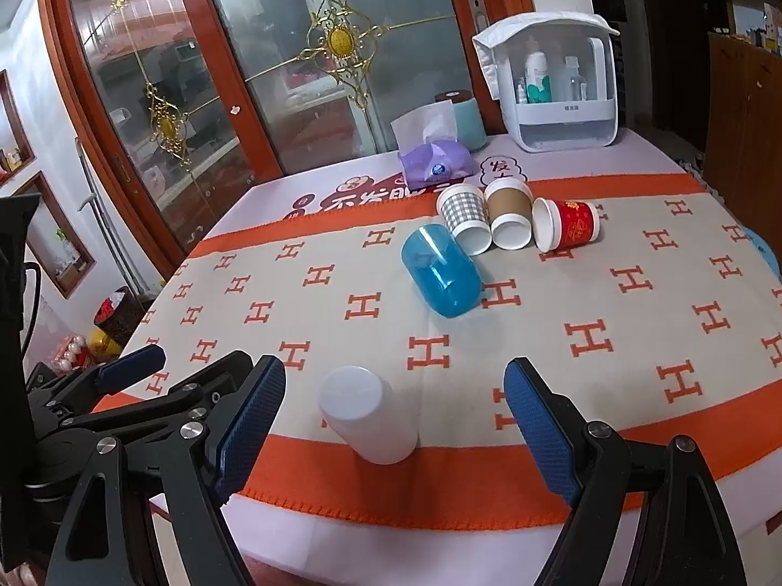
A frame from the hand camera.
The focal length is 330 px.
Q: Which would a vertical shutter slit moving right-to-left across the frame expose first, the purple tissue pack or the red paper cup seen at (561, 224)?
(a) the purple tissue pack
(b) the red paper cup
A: b
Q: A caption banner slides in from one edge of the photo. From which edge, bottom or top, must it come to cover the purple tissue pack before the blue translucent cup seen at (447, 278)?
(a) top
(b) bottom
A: a
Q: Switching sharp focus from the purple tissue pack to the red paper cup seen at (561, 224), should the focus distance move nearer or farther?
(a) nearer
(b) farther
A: a
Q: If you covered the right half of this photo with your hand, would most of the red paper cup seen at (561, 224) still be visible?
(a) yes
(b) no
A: b
